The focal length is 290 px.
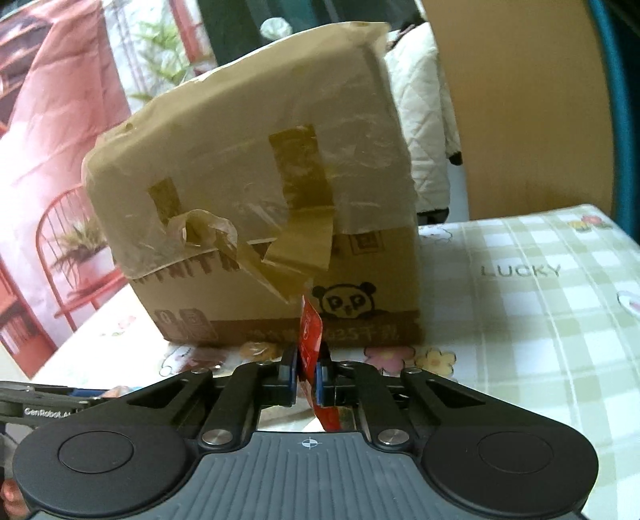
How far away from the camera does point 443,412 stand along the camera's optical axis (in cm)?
6.1

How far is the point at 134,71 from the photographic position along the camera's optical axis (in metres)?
0.747

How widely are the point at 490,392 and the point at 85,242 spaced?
3.667 feet

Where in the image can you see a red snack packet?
(311, 336)

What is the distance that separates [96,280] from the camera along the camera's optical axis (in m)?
0.867

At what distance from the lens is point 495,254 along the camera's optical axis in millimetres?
288

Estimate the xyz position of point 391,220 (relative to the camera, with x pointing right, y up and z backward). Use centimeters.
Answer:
(5.1, 3.6, -17.4)

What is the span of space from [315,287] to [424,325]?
0.314 feet

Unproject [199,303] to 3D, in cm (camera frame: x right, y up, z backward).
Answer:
(-10.1, -2.2, -26.9)

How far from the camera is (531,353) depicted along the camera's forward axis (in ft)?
0.560

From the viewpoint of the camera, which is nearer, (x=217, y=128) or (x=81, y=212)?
(x=217, y=128)

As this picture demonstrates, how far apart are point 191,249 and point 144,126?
108 millimetres

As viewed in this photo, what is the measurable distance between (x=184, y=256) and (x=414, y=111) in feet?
2.110

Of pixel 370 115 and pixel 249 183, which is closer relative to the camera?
pixel 370 115

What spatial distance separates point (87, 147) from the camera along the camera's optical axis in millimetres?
735

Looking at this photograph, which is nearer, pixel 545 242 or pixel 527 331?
pixel 527 331

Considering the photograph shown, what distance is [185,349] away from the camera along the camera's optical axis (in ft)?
1.042

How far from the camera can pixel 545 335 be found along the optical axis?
17.7 centimetres
